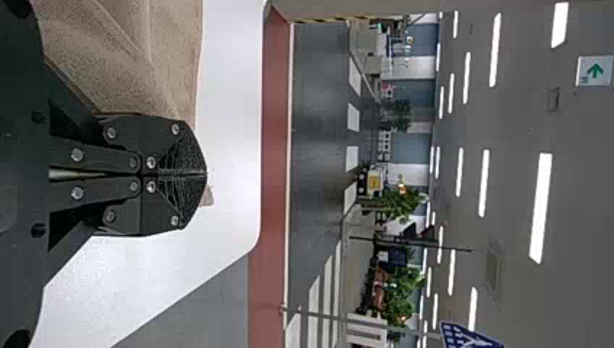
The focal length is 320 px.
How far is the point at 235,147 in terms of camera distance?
505 mm

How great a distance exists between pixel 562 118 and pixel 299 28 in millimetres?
2911

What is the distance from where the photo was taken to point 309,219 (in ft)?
13.488

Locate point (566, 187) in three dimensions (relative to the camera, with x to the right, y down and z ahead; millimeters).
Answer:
(2522, 149, 3078)

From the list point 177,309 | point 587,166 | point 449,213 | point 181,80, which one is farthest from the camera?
point 449,213

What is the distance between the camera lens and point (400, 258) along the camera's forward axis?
43.290 ft

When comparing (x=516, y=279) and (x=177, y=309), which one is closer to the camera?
(x=177, y=309)

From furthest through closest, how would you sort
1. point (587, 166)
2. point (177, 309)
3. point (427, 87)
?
1. point (427, 87)
2. point (587, 166)
3. point (177, 309)

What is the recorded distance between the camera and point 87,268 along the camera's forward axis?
0.275m

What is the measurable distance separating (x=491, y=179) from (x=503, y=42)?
7.740 ft

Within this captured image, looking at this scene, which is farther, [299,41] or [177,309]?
[299,41]

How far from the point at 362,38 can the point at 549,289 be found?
5.557m

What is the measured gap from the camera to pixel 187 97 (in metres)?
0.377

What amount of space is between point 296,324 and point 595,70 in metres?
3.786

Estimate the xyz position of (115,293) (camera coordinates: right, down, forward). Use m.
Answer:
(-0.191, 0.118, 0.303)

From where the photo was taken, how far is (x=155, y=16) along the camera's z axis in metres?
0.317

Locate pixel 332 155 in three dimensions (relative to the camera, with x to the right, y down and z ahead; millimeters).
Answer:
(349, -284, 5348)

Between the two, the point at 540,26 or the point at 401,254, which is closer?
the point at 540,26

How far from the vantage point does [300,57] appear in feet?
11.190

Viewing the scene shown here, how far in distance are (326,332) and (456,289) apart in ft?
12.992

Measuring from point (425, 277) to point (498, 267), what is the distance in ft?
27.643

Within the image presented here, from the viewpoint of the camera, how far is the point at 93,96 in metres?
0.258

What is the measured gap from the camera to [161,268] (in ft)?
1.181
